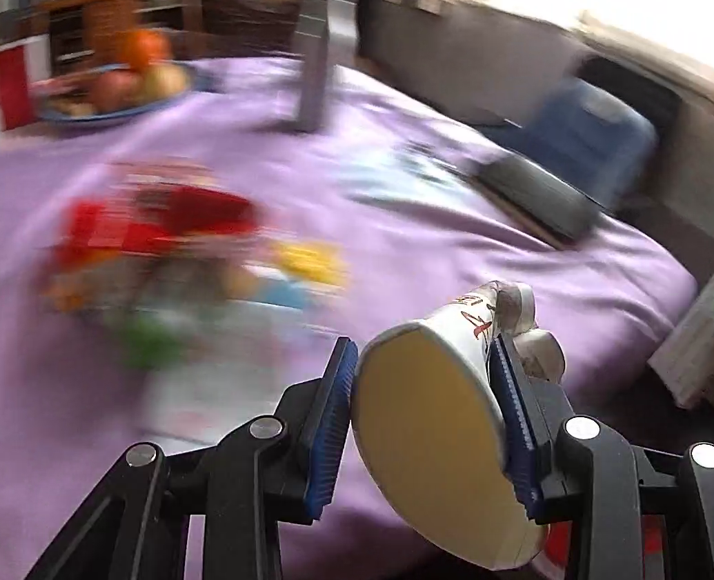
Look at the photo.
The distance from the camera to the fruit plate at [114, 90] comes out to 0.507 meters.
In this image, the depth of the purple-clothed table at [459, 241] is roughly 0.364 meters.
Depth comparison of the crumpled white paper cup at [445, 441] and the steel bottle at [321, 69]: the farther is the steel bottle.
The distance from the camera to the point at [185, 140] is 0.483 meters.
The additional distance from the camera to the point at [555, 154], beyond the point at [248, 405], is 0.817 meters.
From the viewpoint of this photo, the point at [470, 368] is 0.096 meters away.
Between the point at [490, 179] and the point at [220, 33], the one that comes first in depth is the point at [490, 179].
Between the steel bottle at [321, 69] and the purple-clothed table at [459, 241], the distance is 0.293 meters.
